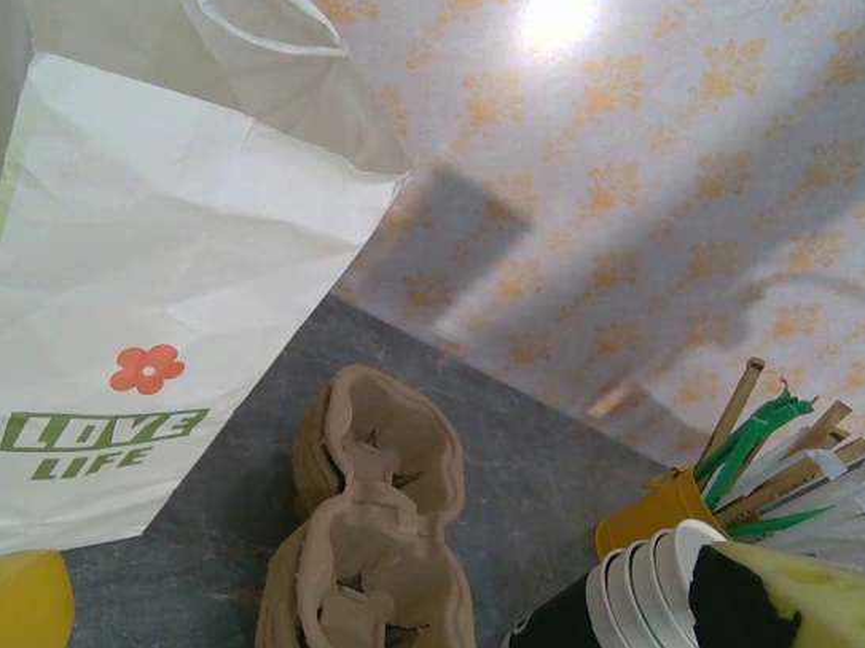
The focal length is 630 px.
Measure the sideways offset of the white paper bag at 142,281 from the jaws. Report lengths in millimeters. Left: 71mm.
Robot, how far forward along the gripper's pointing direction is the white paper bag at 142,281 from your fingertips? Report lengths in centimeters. Approximately 10.6cm.
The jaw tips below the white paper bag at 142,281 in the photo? Yes.
